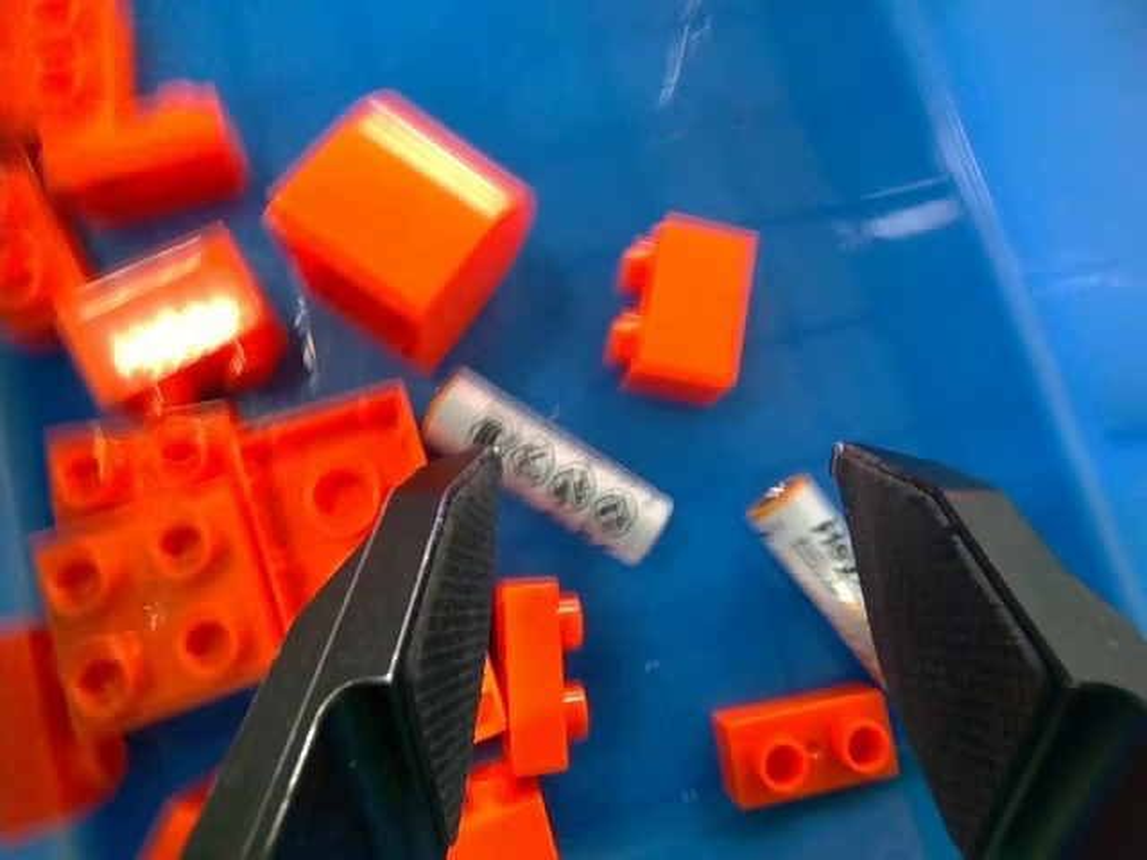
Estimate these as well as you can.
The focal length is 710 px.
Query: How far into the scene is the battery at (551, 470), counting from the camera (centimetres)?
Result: around 13.4 cm
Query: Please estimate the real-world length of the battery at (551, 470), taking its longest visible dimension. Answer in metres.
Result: around 0.050 m
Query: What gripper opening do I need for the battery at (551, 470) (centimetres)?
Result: around 1.5 cm
